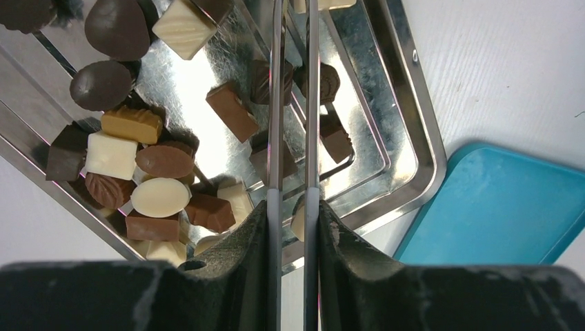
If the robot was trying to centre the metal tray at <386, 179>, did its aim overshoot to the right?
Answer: No
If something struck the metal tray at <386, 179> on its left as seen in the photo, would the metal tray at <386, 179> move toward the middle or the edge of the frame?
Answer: The edge
